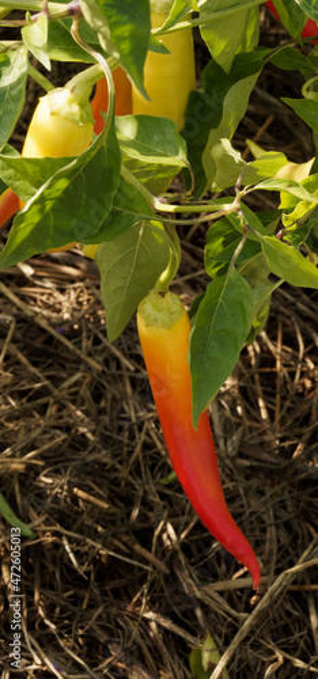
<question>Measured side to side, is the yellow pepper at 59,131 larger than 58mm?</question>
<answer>No</answer>
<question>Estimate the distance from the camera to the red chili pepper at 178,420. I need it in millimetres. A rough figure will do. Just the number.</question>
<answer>617</answer>
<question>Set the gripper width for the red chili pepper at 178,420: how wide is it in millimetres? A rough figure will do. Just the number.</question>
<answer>24</answer>
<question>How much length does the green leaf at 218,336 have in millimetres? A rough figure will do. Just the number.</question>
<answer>70</answer>
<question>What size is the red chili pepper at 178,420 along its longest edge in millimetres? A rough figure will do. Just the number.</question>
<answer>163</answer>
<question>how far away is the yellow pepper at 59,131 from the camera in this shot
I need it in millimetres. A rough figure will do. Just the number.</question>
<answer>523</answer>
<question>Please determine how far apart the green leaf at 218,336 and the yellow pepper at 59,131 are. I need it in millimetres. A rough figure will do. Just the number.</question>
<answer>116</answer>
